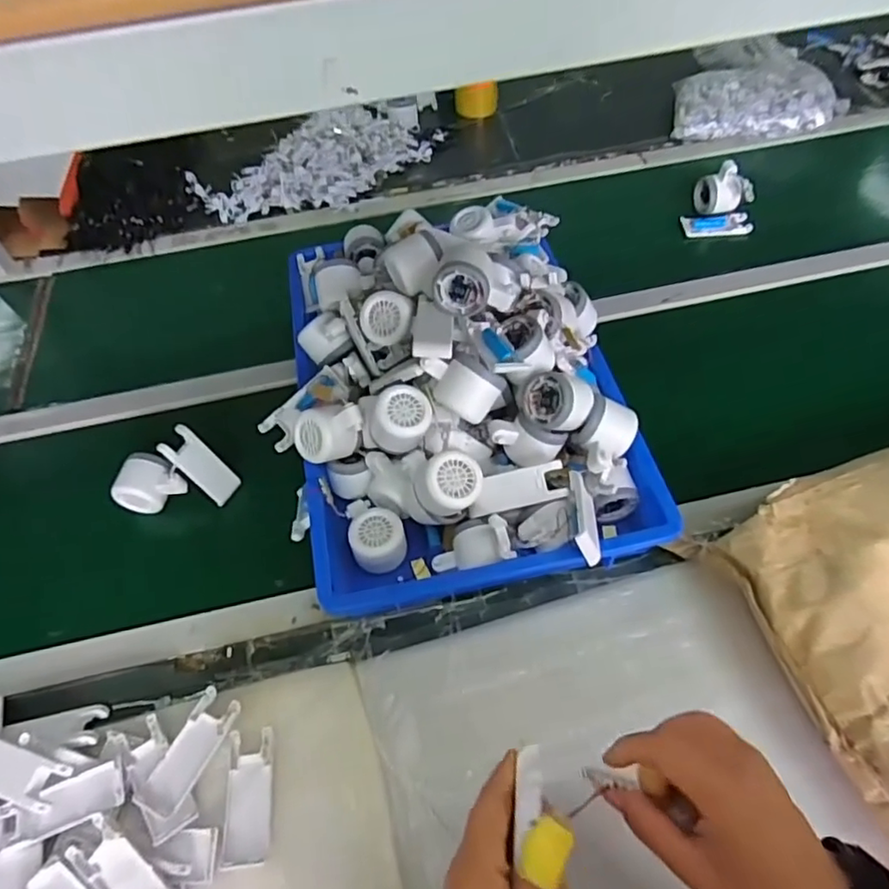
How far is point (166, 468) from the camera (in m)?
0.67
